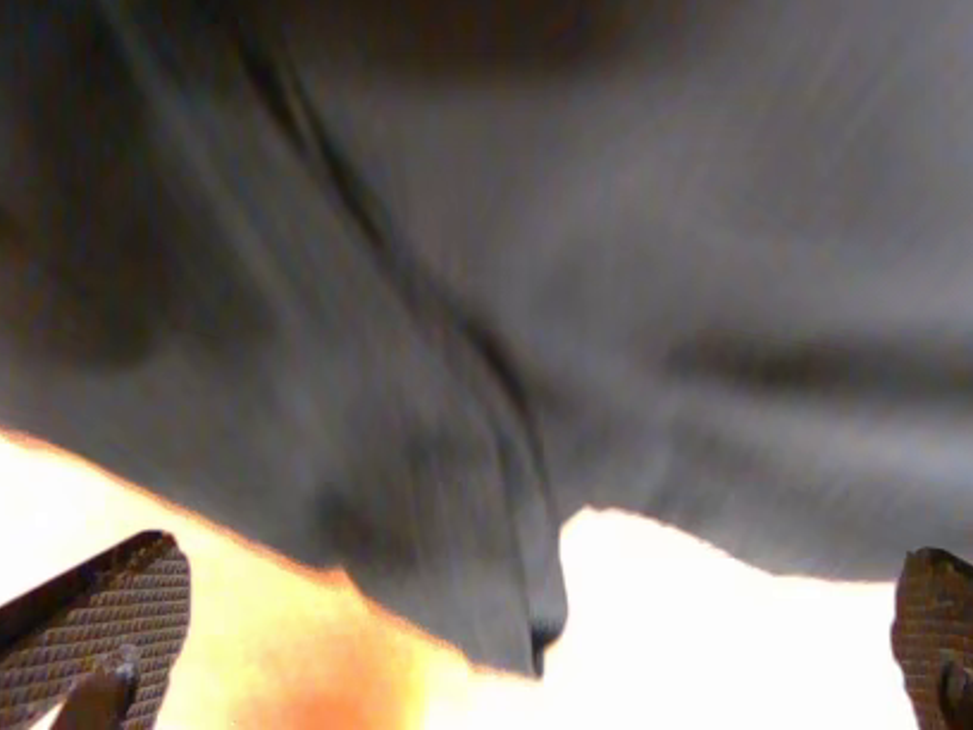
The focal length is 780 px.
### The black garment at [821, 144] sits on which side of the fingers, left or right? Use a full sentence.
Relative to my fingers, the black garment at [821, 144] is on my right.

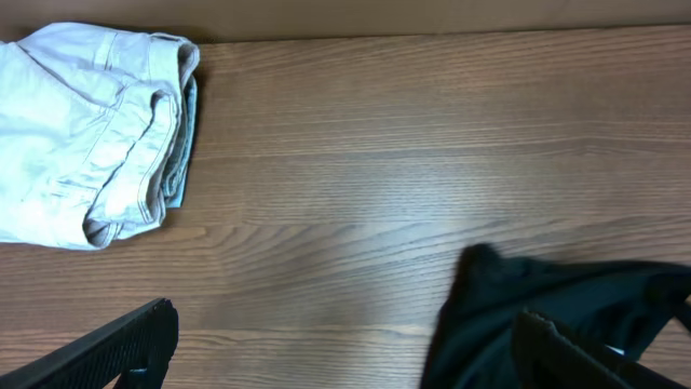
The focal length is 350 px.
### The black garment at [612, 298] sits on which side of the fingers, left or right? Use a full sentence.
Relative to my fingers, the black garment at [612, 298] is on my right.

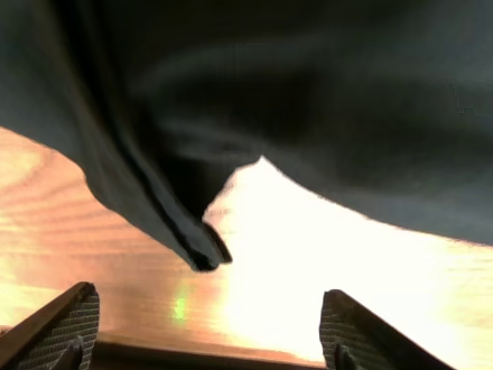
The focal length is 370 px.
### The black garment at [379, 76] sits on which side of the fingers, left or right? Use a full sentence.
Relative to my fingers, the black garment at [379, 76] is on my right.

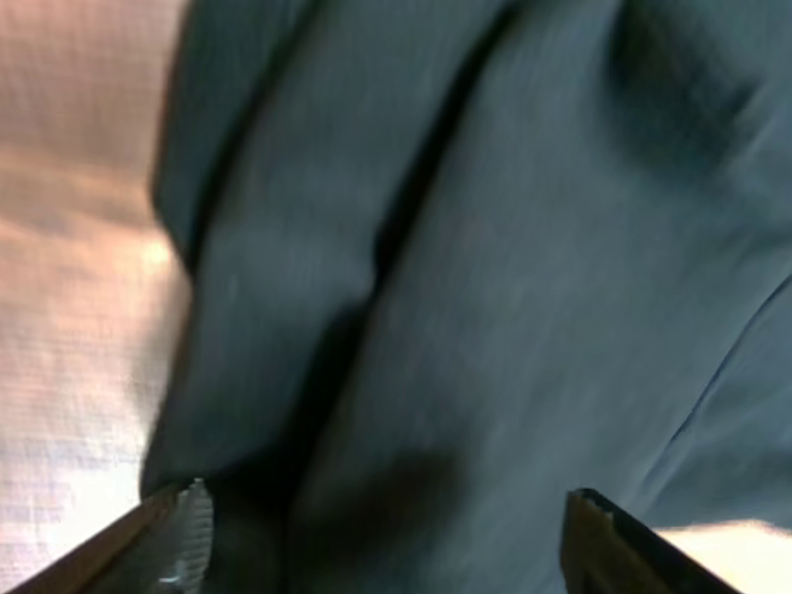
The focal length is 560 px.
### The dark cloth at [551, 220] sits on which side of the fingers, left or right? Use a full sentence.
Relative to my fingers, the dark cloth at [551, 220] is on my right.

